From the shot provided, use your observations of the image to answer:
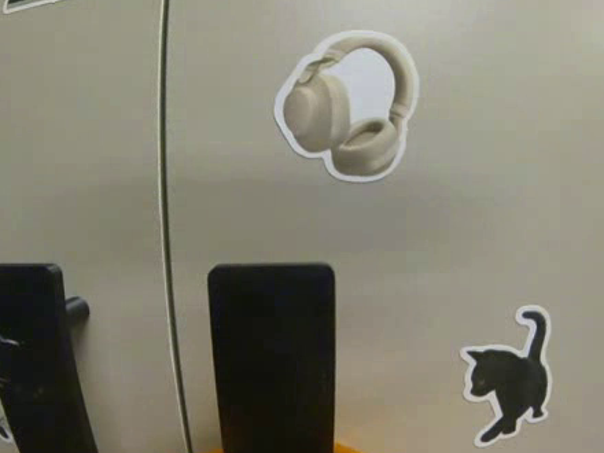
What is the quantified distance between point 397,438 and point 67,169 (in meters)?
0.15

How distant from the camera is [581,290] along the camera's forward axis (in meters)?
0.13

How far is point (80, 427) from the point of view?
0.10 meters

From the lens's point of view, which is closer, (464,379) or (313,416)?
(313,416)

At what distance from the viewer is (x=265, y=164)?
5.07 inches

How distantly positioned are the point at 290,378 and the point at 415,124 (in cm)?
8.9

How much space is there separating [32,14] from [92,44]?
0.118ft

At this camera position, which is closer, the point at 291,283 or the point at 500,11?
the point at 291,283

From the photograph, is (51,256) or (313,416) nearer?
(313,416)

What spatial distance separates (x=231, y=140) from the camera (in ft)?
0.42

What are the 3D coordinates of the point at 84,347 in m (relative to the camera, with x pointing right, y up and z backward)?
(-0.075, -0.047, -0.134)

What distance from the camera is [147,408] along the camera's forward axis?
0.14 m

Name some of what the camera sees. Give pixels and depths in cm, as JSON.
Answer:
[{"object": "shoe cabinet", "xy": [494, 158], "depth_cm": 12.8}]

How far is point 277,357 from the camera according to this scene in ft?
0.32

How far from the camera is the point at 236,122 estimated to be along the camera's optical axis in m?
0.13

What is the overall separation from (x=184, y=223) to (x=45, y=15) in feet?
0.35

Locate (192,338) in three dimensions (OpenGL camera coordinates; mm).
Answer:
(-35, -41, -134)

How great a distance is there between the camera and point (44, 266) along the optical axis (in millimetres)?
100
